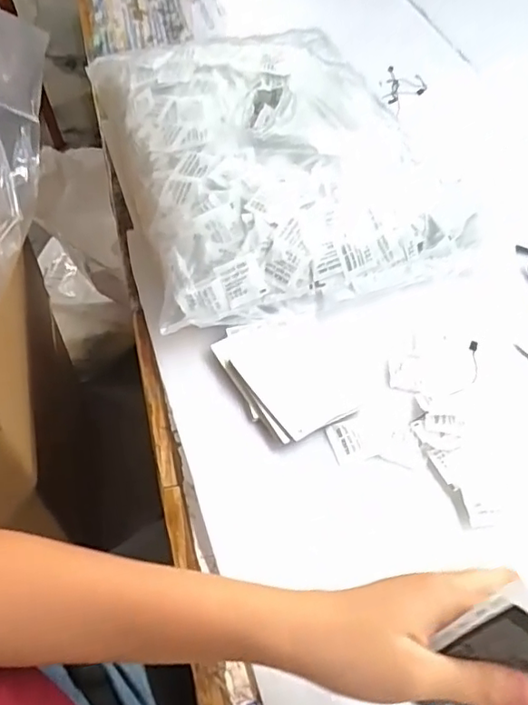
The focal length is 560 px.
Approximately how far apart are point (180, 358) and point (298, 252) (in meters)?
0.156

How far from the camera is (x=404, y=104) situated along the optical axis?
897 millimetres

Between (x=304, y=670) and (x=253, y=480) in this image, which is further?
(x=253, y=480)

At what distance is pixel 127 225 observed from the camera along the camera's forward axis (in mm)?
661

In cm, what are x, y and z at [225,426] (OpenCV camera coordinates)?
(-3.5, 6.7, 51.5)

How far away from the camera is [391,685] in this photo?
0.262 metres

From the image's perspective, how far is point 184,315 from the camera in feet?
1.715

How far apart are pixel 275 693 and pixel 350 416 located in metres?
0.225

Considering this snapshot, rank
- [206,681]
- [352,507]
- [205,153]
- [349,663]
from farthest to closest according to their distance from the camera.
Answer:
[205,153]
[352,507]
[206,681]
[349,663]

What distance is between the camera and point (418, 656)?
26.1cm

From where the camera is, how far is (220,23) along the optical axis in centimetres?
111.9

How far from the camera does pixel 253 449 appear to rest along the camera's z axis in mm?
503

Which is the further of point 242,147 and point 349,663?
point 242,147

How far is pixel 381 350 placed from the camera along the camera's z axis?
1.830ft

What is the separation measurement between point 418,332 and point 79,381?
3.453 feet

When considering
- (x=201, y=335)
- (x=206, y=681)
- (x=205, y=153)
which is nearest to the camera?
(x=206, y=681)

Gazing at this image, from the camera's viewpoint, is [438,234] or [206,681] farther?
[438,234]

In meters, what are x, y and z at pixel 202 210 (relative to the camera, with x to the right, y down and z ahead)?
(-0.060, -0.139, 0.552)

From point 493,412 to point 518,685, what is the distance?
30.6 centimetres

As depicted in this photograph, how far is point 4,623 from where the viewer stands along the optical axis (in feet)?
1.002

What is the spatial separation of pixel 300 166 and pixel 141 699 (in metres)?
0.499

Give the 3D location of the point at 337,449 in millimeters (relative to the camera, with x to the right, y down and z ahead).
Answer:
(64, 84, 495)

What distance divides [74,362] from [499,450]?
1101 millimetres
